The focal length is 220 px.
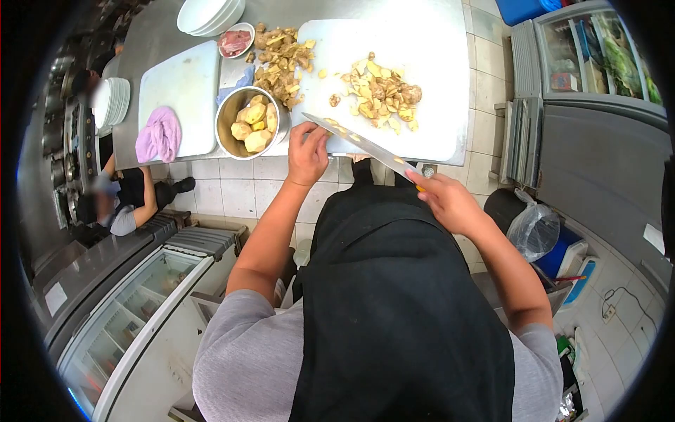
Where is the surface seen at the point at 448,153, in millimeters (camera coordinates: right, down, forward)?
(256, -141, 498)

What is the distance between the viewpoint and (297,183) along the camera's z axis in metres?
0.473

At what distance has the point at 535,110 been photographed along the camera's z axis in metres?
0.784

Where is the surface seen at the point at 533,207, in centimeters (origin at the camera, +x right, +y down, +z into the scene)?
(107.3, -0.5, 91.6)

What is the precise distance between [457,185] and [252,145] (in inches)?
16.99

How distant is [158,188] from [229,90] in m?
1.013

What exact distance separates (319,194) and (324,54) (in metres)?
1.061

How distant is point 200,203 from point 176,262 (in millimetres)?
554

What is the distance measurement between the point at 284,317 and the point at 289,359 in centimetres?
6.2

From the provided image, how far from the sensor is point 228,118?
0.430 m

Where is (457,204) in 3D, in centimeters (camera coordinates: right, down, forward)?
(19.2, -0.7, 34.6)

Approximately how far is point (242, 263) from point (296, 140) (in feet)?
0.865

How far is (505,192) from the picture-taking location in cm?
124.7

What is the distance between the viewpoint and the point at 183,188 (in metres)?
1.324

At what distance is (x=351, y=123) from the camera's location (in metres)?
0.456

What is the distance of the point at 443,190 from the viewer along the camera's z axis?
36.2cm

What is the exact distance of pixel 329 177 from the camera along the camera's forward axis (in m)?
1.395

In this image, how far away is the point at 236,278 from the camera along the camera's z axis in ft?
1.145
